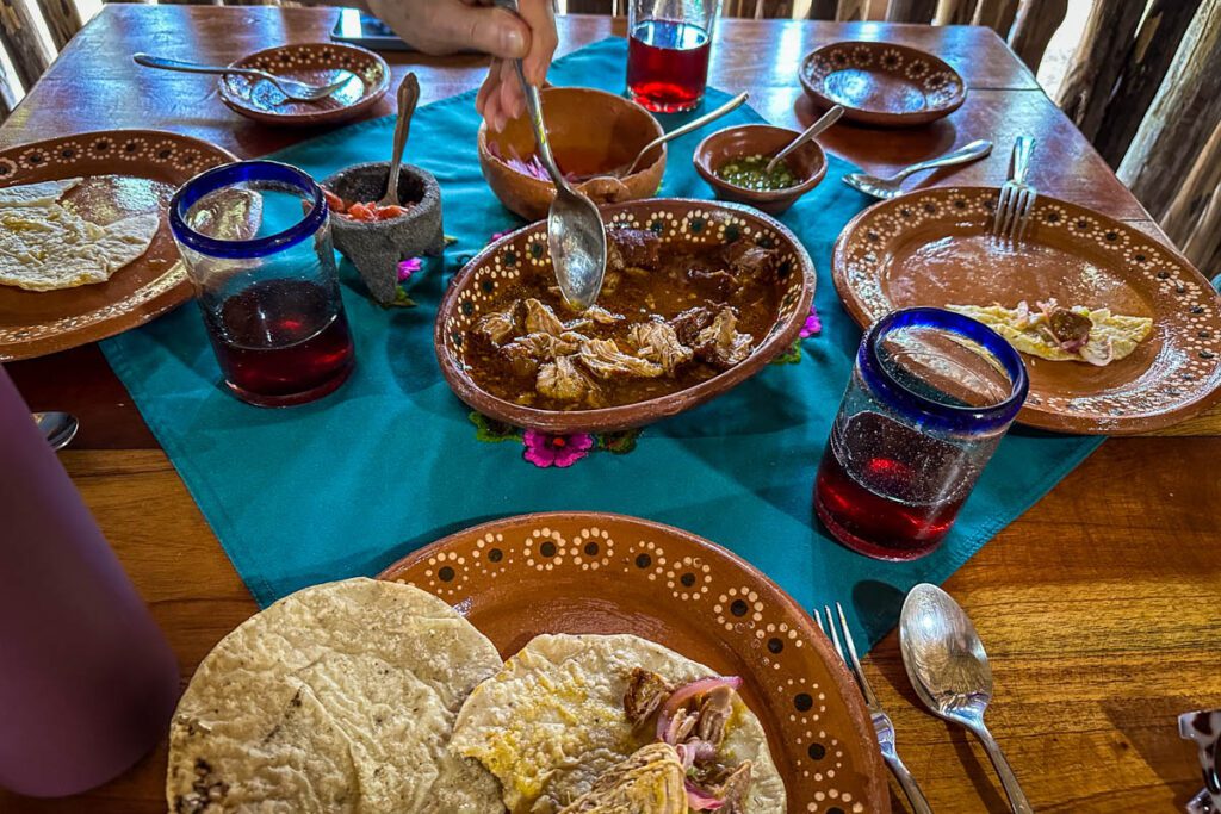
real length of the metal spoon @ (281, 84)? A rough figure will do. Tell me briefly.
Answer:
Around 19 cm, longest side.
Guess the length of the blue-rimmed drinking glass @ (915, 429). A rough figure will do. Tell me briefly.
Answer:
Somewhere around 14 cm.
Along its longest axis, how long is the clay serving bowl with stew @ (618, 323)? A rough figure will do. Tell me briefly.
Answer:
25 cm.
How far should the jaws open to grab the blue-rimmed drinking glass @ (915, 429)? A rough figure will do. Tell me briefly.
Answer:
I'd estimate 8 cm.
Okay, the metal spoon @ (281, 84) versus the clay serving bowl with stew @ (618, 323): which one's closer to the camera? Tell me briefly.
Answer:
That would be the clay serving bowl with stew.
